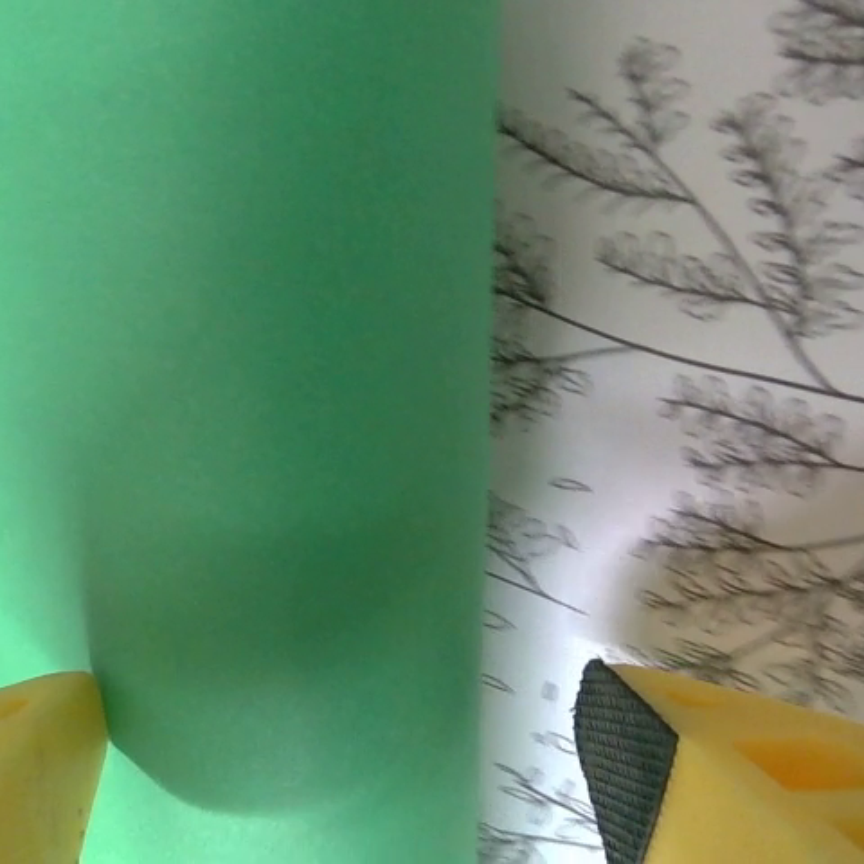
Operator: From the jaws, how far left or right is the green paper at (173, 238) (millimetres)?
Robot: 17 mm left
